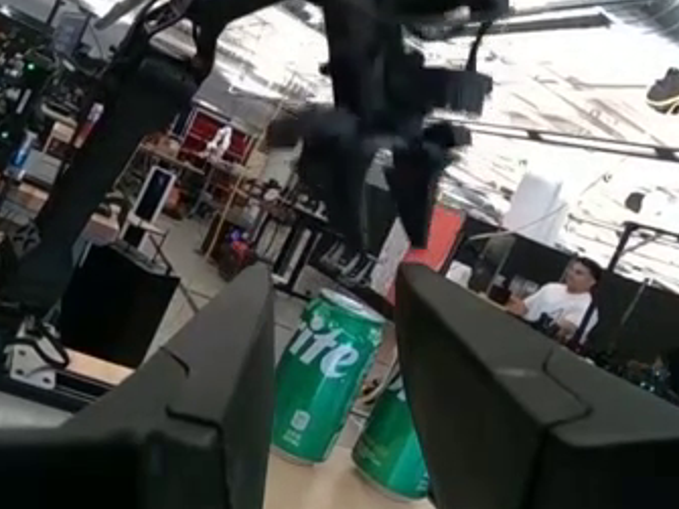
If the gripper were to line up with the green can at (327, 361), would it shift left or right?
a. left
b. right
b. right
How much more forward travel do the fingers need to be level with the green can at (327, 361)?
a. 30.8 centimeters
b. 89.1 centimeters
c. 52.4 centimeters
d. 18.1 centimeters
a. 30.8 centimeters
